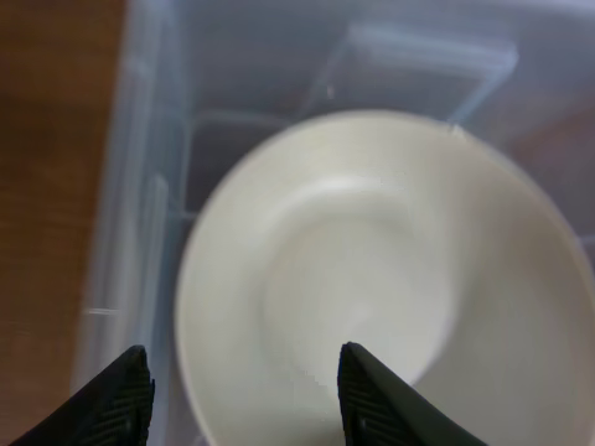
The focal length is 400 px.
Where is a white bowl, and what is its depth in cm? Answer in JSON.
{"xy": [381, 240], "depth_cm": 25.0}
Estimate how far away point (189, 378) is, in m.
0.172
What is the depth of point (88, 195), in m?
0.258
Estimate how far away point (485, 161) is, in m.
0.216
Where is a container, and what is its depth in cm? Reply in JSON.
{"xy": [522, 69], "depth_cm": 21.1}
